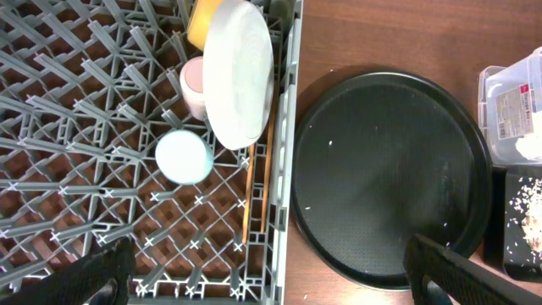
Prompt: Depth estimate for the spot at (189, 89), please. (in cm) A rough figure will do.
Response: 34 centimeters.

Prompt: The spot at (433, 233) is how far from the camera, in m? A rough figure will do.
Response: 0.47 meters.

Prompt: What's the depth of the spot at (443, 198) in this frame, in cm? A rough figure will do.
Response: 48 centimeters.

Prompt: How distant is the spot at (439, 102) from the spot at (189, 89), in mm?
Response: 433 millimeters.

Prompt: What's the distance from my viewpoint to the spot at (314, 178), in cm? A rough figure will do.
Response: 45 centimeters.

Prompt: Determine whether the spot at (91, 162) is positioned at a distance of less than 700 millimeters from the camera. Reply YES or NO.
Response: YES.

